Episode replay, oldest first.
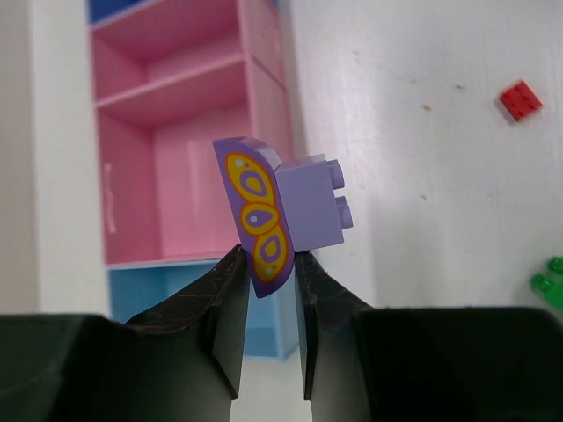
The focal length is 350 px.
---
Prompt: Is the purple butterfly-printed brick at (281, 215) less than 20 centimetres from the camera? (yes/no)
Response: Yes.

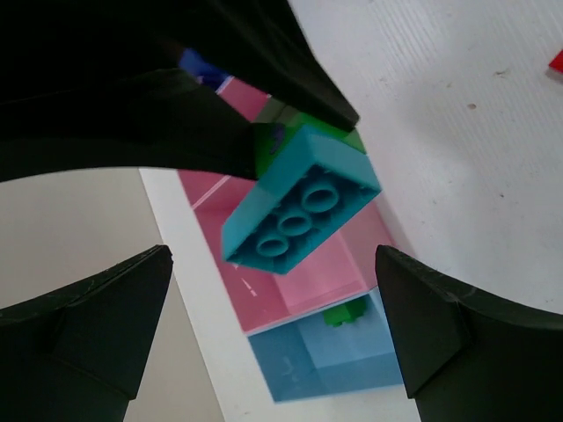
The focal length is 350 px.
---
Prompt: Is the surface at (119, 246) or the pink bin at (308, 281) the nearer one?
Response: The pink bin at (308, 281).

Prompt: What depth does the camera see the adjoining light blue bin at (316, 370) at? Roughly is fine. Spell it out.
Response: Thirty-nine centimetres.

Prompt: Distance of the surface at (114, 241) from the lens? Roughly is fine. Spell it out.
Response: Fifty-three centimetres.

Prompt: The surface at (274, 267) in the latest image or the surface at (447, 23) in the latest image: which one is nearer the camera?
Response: The surface at (274, 267) in the latest image.

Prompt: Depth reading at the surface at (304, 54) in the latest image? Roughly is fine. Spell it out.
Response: Thirteen centimetres.

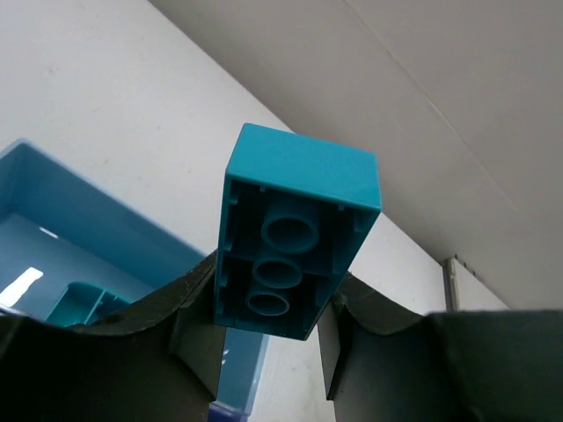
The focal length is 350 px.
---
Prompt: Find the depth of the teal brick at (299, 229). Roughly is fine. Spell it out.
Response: Nine centimetres.

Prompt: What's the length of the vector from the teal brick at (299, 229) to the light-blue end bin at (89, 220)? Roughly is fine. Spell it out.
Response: Seventeen centimetres.

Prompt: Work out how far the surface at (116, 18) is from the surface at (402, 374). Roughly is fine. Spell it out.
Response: Forty-three centimetres.

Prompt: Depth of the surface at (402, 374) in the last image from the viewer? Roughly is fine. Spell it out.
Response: Four centimetres.

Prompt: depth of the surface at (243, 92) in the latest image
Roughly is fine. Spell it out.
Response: Forty-four centimetres.

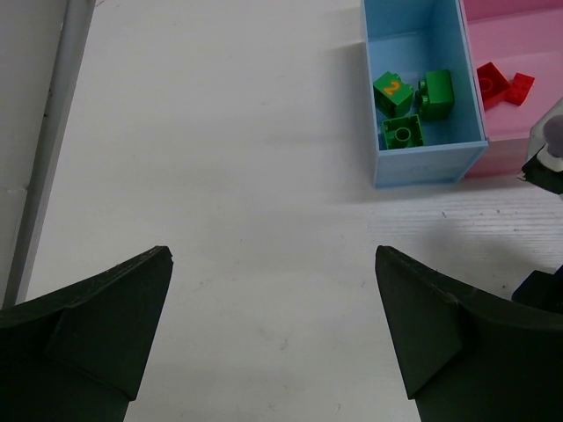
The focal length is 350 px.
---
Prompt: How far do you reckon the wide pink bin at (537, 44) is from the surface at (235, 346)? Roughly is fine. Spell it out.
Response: Thirty-nine centimetres.

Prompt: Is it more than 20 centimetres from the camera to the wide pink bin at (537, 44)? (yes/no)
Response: Yes.

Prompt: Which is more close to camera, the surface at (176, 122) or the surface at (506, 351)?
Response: The surface at (506, 351).

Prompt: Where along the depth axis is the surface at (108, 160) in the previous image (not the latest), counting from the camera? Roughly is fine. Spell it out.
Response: Twenty-seven centimetres.

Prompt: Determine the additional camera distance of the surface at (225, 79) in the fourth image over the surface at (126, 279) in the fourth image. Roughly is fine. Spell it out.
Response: Twenty-seven centimetres.

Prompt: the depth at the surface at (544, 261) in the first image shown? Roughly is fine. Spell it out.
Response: Twenty-four centimetres.

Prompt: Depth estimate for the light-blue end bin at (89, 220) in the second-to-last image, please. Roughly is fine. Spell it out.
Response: Twenty centimetres.

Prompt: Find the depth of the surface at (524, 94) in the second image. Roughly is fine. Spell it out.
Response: Twenty-four centimetres.

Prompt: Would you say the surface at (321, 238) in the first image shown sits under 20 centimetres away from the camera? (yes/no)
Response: Yes.

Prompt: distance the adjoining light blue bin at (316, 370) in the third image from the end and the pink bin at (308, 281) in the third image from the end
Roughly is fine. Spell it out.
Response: Ten centimetres.

